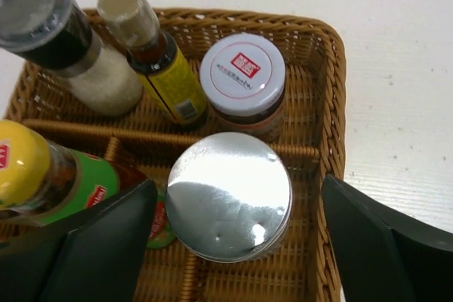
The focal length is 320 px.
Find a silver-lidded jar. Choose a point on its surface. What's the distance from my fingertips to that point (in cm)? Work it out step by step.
Where the fingertips would meet: at (238, 184), depth ≈ 14.9 cm
Silver-lidded jar: at (228, 195), depth ≈ 13.9 cm
Forward = object depth − fingertip depth = 13.9 − 14.9 = -1.0 cm
Right of the fingertips ≈ -0.4 cm
Down from the fingertips ≈ 0.3 cm
Straight-line distance = √(forward² + right² + down²) = √((-1.0)² + (-0.4)² + 0.3²) = 1.1 cm
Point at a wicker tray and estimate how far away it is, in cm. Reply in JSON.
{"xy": [285, 292], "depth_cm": 25.9}
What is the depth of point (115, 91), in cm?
29.1
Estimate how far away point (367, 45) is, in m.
0.34
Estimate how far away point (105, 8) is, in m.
0.18
